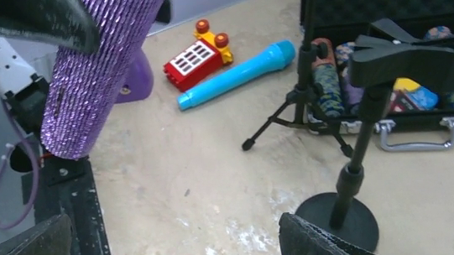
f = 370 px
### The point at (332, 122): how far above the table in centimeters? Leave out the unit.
3.7

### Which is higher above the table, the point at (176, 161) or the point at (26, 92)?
point at (26, 92)

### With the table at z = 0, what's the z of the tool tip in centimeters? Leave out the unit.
35.3

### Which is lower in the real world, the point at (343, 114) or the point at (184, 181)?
point at (184, 181)

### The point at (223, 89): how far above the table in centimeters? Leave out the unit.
1.5

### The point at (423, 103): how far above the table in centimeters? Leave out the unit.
2.1

